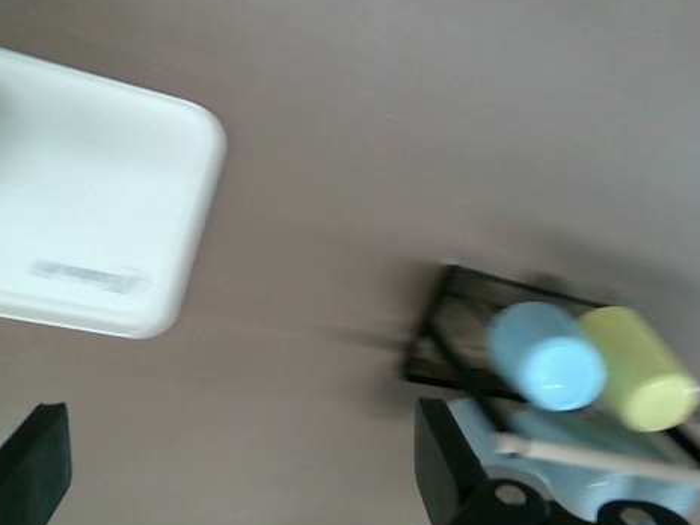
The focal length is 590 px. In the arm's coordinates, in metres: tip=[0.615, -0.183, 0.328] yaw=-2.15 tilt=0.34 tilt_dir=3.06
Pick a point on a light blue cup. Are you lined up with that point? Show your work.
Light blue cup: pixel (540, 350)
Spot straight below the gripper: (197, 115)
Offset right in the picture ≈ 0.242 m
Offset up in the picture ≈ -0.165 m
Picture right, in the arm's axes = (cos(yaw), sin(yaw)) = (cos(-2.15), sin(-2.15)) = (-0.547, -0.837)
Picture up, in the arm's axes = (-sin(yaw), cos(yaw)) = (0.837, -0.547)
Move = offset right × picture right + offset up × picture up = 0.242 × (-0.547, -0.837) + (-0.165) × (0.837, -0.547) = (-0.270, -0.112) m
Target = tip + move = (0.615, -0.183) + (-0.270, -0.112) = (0.345, -0.295) m
Length of the move = √((-0.270)² + (-0.112)²) = 0.292 m
Lined up (within 0.02 m)? 0.292 ≥ 0.02, so no
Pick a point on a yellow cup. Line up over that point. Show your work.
Yellow cup: pixel (650, 391)
Spot straight below the gripper: (197, 115)
Offset right in the picture ≈ 0.325 m
Offset up in the picture ≈ -0.199 m
Picture right, in the arm's axes = (cos(yaw), sin(yaw)) = (cos(-2.15), sin(-2.15)) = (-0.547, -0.837)
Picture up, in the arm's axes = (-sin(yaw), cos(yaw)) = (0.837, -0.547)
Move = offset right × picture right + offset up × picture up = 0.325 × (-0.547, -0.837) + (-0.199) × (0.837, -0.547) = (-0.344, -0.163) m
Target = tip + move = (0.615, -0.183) + (-0.344, -0.163) = (0.271, -0.346) m
Length of the move = √((-0.344)² + (-0.163)²) = 0.381 m
Lined up before the move (within 0.02 m)? 0.381 ≥ 0.02, so no
